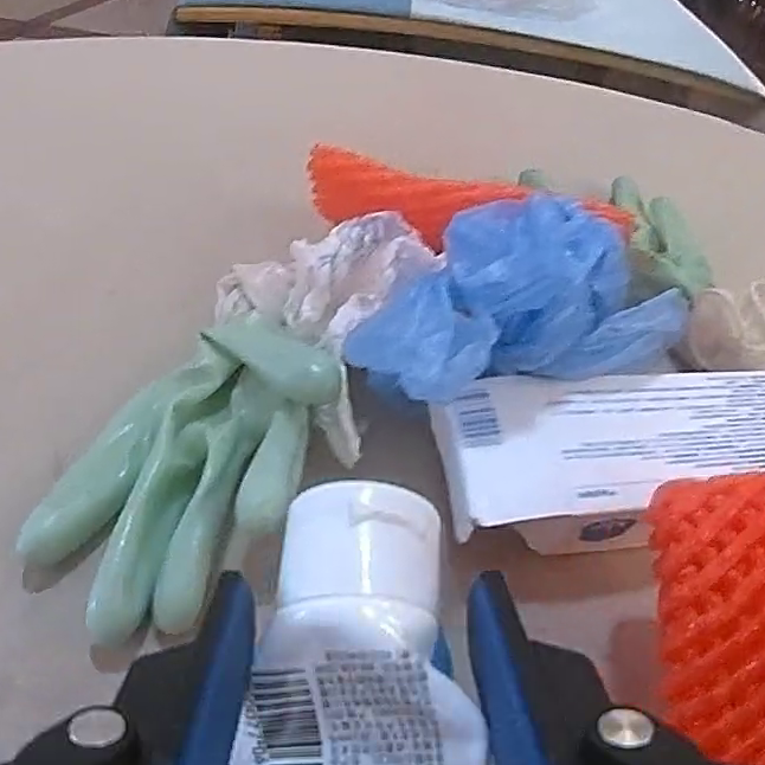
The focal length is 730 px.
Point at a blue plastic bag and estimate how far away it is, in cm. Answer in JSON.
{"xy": [532, 284], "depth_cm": 20.2}
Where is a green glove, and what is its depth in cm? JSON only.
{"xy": [210, 439], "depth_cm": 21.5}
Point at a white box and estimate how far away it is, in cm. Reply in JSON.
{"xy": [558, 461], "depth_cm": 21.1}
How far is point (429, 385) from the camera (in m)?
0.192
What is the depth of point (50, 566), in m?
0.206
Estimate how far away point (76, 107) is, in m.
0.411
